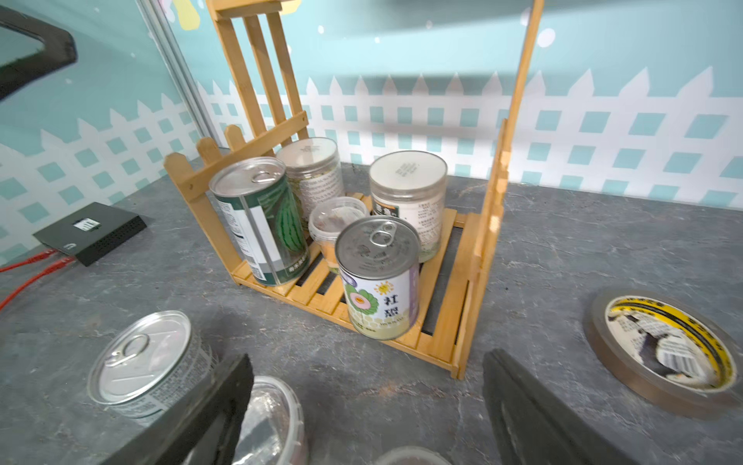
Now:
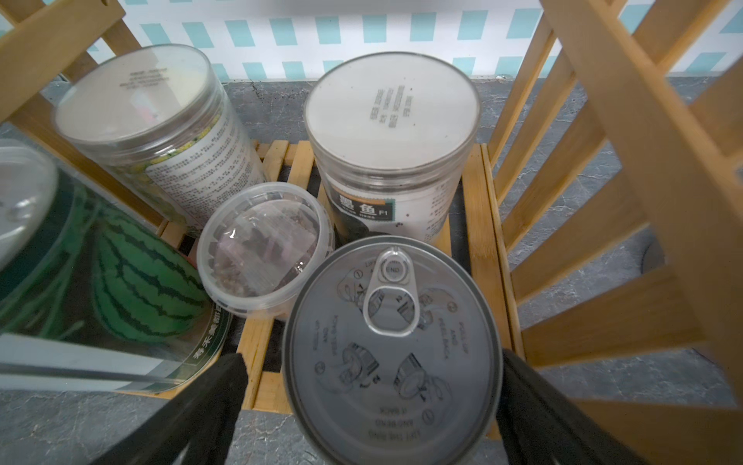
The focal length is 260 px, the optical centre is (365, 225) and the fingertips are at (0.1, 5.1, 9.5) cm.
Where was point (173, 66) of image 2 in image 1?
[322, 145]
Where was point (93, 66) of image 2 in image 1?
[291, 142]
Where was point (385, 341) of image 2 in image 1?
[375, 246]
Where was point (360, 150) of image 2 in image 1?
[387, 182]
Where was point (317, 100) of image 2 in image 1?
[376, 164]
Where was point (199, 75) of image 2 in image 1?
[331, 150]
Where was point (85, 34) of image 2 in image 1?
[293, 130]
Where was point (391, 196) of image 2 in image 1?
[397, 204]
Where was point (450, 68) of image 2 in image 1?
[440, 159]
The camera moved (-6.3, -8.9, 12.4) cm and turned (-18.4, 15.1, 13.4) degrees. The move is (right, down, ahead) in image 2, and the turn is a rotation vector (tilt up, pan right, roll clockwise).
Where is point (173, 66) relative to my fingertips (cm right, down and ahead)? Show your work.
Match in image 1: (322, 145)
Lens distortion: small, but non-square pixels can throw off triangulation
Estimated depth ≈ 16.0 cm
Right of the camera ≈ -11.9 cm
Down from the camera ≈ -9.1 cm
From the fingertips = (right, down, depth) - fingertips = (-11.9, -9.1, 16.0) - (0.1, 5.1, 9.5) = (-12.0, -14.2, 6.5) cm
Between the fingers? no
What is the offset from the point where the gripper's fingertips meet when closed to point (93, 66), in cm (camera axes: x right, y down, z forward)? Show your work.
Match in image 1: (291, 142)
Lens distortion: small, but non-square pixels can throw off triangulation
Estimated depth ≈ 16.8 cm
Right of the camera ≈ -17.7 cm
Down from the camera ≈ -9.6 cm
From the fingertips = (right, down, depth) - fingertips = (-17.7, -9.6, 16.8) - (0.1, 5.1, 9.5) = (-17.8, -14.7, 7.3) cm
Between the fingers? no
